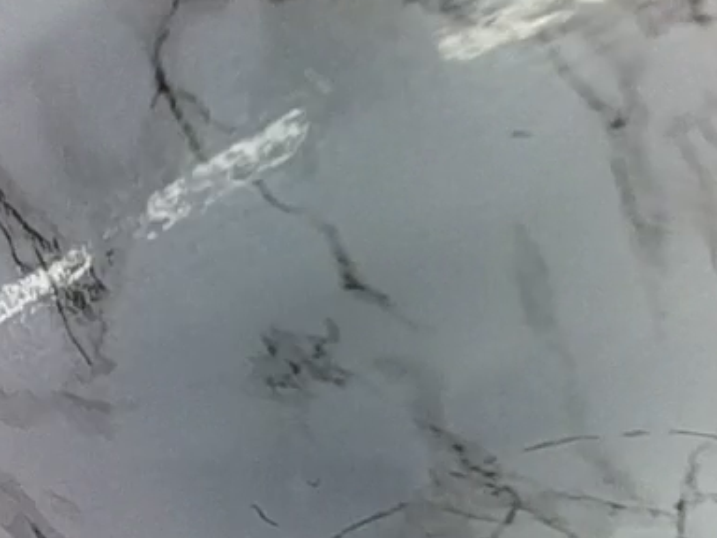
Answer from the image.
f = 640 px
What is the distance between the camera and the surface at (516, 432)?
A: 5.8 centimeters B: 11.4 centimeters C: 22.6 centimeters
B
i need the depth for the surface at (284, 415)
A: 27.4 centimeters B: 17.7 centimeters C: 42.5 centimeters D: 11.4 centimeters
D
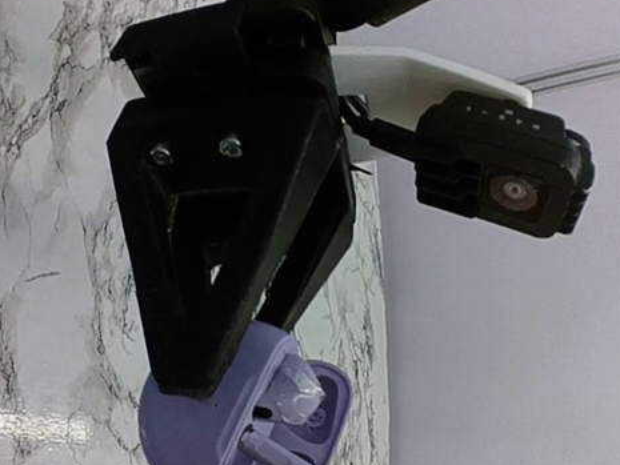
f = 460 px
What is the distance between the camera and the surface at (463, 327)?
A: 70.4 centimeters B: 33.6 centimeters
A
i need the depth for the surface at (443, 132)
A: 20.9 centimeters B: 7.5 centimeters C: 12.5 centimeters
C
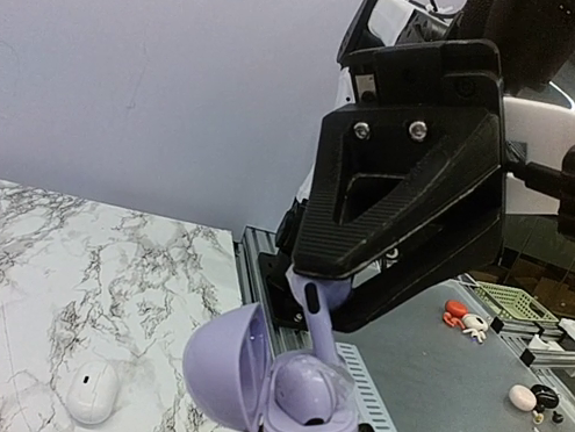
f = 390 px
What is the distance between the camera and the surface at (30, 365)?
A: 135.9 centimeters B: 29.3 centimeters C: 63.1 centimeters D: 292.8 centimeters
B
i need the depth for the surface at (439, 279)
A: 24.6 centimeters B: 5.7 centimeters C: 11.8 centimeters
C
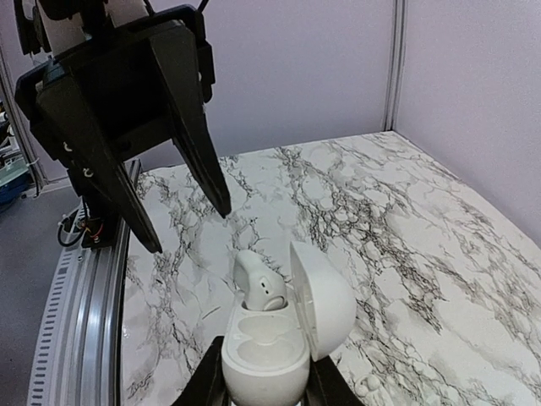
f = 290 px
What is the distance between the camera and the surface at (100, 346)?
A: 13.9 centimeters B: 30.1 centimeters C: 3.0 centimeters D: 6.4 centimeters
B
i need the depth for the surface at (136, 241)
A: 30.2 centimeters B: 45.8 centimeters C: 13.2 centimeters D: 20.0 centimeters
B
